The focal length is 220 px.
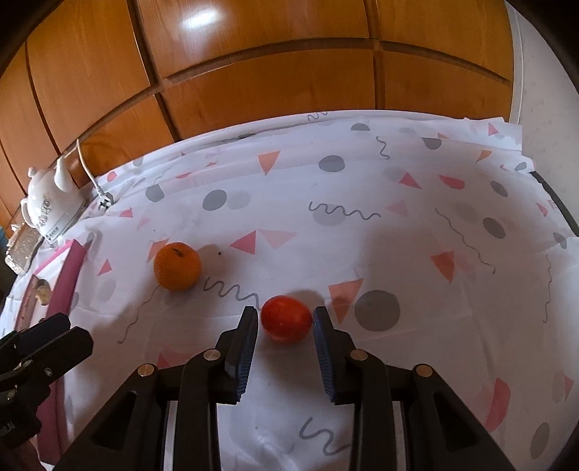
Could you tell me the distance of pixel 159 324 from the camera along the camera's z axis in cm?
14.8

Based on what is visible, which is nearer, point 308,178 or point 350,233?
point 350,233

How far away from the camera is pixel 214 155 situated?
1.031ft

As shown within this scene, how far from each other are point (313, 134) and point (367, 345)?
11.33 inches

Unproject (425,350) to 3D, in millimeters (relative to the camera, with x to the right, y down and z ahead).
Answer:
(85, 58, 105)

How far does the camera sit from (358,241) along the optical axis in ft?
0.561

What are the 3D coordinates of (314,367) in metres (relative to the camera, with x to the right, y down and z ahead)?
(0.017, 0.066, 0.115)

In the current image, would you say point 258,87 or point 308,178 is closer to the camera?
point 308,178

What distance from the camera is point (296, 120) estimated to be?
12.25 inches

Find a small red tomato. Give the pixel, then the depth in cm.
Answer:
(286, 318), 11.6 cm

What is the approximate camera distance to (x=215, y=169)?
244 mm

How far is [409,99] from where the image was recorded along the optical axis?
28.1 cm

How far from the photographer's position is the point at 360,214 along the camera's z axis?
0.189 m

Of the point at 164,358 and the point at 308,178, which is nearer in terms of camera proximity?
the point at 164,358

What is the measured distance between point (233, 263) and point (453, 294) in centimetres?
17.2

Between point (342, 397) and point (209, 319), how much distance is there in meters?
0.112

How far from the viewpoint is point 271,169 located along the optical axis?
24.0 centimetres

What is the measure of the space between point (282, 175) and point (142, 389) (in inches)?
9.17
